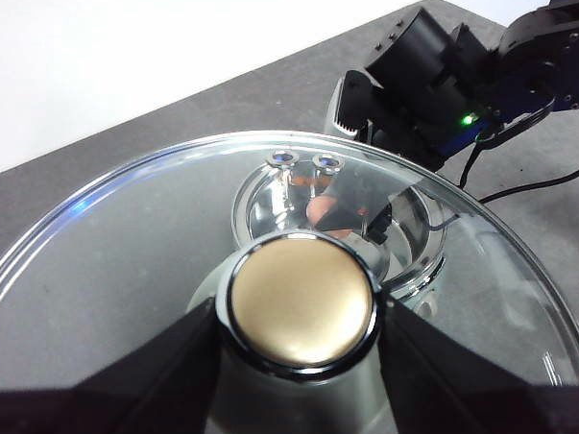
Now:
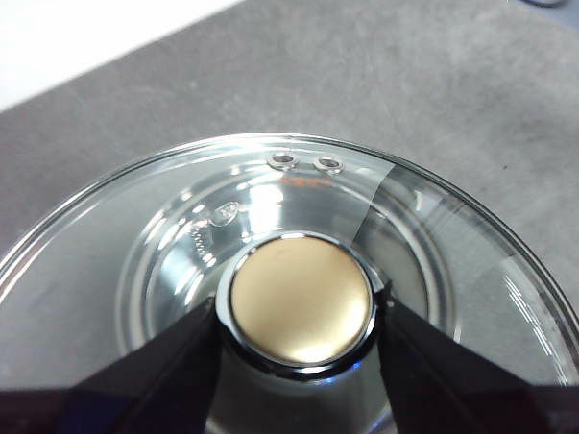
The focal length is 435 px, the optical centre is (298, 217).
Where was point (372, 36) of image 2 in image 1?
hidden
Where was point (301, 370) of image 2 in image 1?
moved
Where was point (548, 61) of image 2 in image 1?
hidden
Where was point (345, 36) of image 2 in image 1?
hidden
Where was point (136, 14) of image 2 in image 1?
[241, 51]
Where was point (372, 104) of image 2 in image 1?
hidden
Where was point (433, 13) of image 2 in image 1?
hidden
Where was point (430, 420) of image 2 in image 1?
on the gripper
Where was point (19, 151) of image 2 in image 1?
[153, 142]
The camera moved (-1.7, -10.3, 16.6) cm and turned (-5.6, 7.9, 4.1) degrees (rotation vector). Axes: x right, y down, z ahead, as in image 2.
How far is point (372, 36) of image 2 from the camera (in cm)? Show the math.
In image 1: hidden, so can't triangulate
Depth ~ 72.2 cm
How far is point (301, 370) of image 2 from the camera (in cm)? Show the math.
In image 1: it moved, so can't triangulate
Depth ~ 9.8 cm
